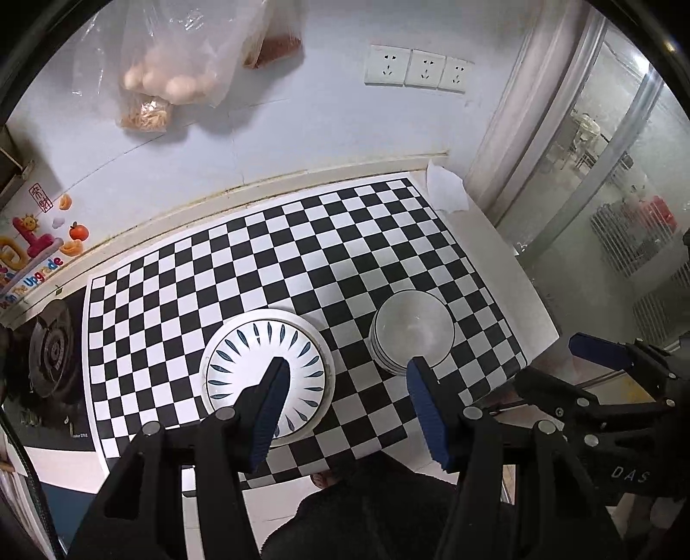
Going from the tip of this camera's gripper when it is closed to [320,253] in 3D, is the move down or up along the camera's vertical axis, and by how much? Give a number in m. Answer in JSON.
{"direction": "up", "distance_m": 0.105}

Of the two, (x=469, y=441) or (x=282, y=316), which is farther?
(x=282, y=316)

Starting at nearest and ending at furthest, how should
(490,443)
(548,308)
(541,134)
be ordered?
1. (490,443)
2. (541,134)
3. (548,308)

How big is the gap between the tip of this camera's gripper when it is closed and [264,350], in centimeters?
28.5

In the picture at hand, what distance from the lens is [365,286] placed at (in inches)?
18.45

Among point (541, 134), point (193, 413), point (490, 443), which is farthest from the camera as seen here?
point (541, 134)

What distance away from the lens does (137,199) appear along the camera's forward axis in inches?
15.83

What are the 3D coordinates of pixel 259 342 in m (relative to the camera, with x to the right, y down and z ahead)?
(-0.132, 0.079, 0.383)

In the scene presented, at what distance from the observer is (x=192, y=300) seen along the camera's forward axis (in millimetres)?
430

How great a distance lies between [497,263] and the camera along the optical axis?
1.700 ft

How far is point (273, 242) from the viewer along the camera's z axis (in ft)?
1.645

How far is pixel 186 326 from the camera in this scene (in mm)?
407

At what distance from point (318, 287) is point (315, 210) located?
189 mm

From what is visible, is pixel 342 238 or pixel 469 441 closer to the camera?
pixel 469 441

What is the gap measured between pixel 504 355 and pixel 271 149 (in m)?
0.608

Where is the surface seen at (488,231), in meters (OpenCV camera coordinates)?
(0.346, -0.144, 0.562)

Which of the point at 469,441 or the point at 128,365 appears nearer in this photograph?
the point at 469,441

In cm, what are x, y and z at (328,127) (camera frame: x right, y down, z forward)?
(-3.5, -33.4, 46.4)

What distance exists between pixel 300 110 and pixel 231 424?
0.512 metres

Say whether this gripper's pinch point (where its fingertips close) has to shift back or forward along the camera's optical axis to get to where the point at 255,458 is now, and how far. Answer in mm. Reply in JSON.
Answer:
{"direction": "back", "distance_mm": 65}

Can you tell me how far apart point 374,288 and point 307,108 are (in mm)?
366

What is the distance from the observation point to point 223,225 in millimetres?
515

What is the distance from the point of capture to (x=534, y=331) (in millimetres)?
447

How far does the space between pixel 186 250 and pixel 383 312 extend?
42.3cm

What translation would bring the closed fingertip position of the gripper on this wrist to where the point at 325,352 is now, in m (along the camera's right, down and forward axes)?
(-0.028, 0.052, 0.236)

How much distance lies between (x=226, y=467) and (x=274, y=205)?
1.848ft

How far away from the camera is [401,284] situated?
1.561ft
